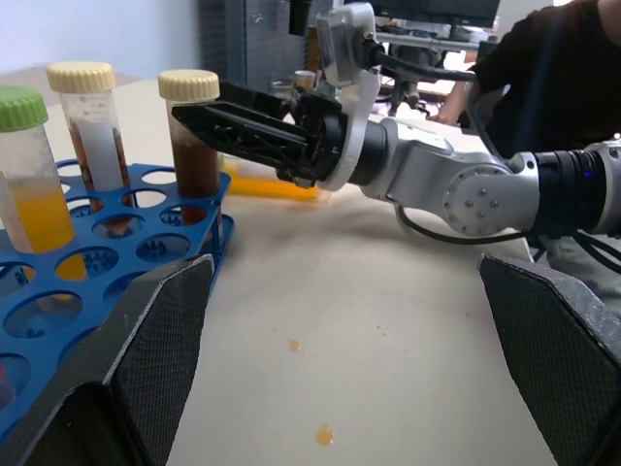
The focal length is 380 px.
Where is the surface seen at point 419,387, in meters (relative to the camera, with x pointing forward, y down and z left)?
(0.194, 0.078, -0.055)

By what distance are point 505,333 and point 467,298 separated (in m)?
0.177

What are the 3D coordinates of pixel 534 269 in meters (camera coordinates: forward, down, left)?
(0.081, 0.007, -0.048)

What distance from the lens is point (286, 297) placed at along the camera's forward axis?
0.799ft

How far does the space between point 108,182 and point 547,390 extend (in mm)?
259

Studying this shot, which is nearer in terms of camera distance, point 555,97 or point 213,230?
point 213,230

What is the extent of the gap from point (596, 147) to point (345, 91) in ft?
0.599

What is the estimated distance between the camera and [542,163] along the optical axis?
26.9cm

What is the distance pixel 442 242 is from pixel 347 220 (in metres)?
0.080

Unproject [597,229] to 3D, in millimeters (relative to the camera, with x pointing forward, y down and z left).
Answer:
(266, -4, -202)

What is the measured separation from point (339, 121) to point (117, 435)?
0.737 feet

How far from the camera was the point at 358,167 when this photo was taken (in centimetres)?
27.2

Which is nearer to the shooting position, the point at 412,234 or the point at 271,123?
the point at 271,123

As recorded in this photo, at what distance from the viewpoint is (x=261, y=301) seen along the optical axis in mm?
238

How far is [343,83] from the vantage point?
0.243 meters

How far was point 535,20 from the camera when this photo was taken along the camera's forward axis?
929mm

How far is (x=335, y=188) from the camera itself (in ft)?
0.893

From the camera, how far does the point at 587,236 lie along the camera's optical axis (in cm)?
28.5

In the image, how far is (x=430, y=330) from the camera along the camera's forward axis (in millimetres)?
228

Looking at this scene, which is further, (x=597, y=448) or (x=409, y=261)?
(x=409, y=261)

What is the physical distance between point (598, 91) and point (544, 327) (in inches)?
42.66

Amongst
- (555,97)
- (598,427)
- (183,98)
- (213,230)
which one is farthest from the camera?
(555,97)

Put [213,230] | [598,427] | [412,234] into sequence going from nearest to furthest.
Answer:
[598,427] < [213,230] < [412,234]
